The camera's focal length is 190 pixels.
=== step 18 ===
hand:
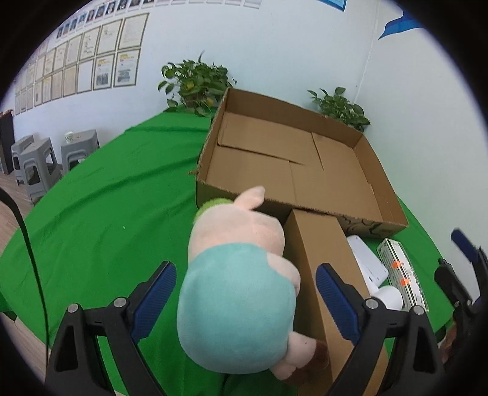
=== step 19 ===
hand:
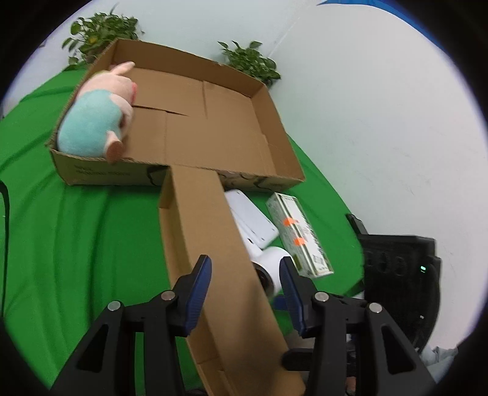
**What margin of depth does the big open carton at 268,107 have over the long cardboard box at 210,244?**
29.5 centimeters.

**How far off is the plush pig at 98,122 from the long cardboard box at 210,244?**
18.1 centimeters.

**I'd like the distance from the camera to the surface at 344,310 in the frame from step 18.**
6.9 centimeters.

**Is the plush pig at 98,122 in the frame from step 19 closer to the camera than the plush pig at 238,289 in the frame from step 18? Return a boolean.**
False

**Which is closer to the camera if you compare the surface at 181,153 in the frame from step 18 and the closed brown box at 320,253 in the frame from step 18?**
The closed brown box at 320,253 in the frame from step 18.

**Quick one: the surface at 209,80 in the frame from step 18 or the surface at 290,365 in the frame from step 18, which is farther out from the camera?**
The surface at 209,80 in the frame from step 18.

